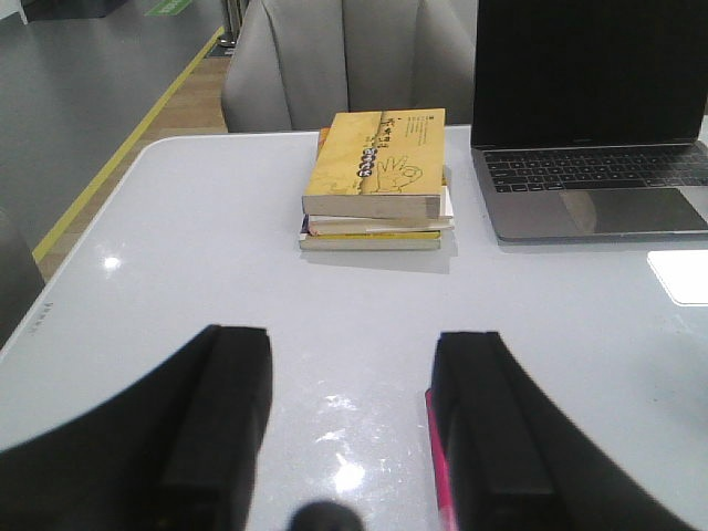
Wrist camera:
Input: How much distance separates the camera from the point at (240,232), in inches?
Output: 24.6 in
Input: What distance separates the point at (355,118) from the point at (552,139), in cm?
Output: 26.8 cm
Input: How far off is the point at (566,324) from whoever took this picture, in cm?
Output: 48.7 cm
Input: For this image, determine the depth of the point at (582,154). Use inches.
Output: 28.0 in
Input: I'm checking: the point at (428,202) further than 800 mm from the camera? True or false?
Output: False
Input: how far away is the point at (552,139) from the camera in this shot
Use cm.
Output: 73.5 cm
